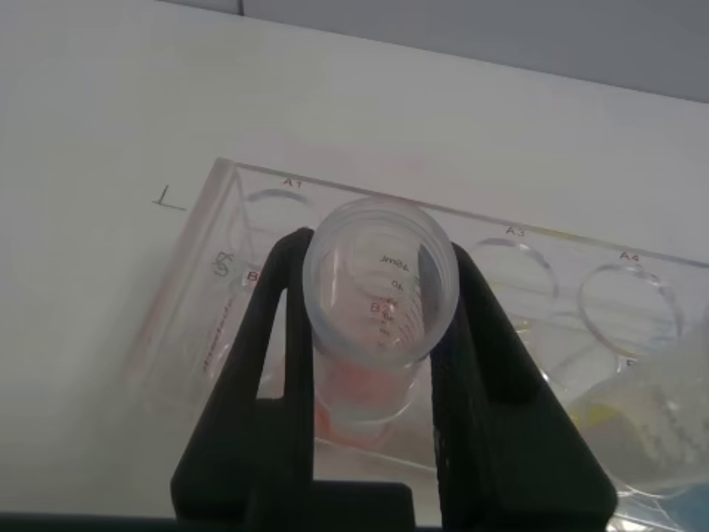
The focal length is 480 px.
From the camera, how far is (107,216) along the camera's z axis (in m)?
0.228

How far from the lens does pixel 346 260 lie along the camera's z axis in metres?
0.109

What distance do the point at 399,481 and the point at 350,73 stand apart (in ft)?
0.751

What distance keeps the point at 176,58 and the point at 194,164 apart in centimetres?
8.8

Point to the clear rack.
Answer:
(213, 281)

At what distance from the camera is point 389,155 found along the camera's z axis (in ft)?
0.861

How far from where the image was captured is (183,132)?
0.852ft

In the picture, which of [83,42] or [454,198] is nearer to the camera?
[454,198]

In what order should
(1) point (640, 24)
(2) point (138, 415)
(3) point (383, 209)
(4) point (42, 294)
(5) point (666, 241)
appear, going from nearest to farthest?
(3) point (383, 209), (2) point (138, 415), (4) point (42, 294), (5) point (666, 241), (1) point (640, 24)

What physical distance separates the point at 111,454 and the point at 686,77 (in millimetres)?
359

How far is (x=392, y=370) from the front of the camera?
0.096 m

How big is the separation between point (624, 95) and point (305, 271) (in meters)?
0.289

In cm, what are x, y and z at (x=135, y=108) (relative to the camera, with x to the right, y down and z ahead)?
(-12.5, -8.9, 26.6)

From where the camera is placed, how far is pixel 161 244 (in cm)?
22.3

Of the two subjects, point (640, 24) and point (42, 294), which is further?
point (640, 24)

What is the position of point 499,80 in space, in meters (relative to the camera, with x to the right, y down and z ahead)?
(0.089, -0.114, 0.300)

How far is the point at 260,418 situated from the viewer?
74 millimetres

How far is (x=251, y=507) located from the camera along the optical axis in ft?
0.202
